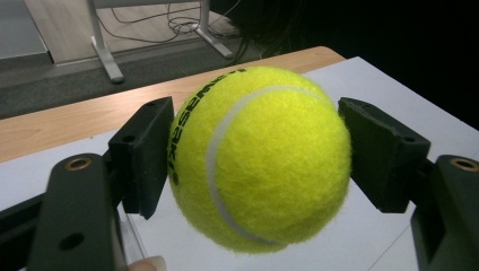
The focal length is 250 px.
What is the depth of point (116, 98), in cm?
39.4
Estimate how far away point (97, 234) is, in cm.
5.0
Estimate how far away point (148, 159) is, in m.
0.079
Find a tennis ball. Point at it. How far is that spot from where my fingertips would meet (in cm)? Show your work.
Where the fingertips would meet: at (250, 125), depth ≈ 10.8 cm
Tennis ball: at (260, 143), depth ≈ 5.9 cm
Ahead = object depth − fingertip depth = 5.9 − 10.8 = -4.9 cm
Right of the fingertips ≈ 0.0 cm
Down from the fingertips ≈ 0.7 cm
Straight-line distance = √(ahead² + right² + down²) = √((-4.9)² + 0.0² + 0.7²) = 4.9 cm
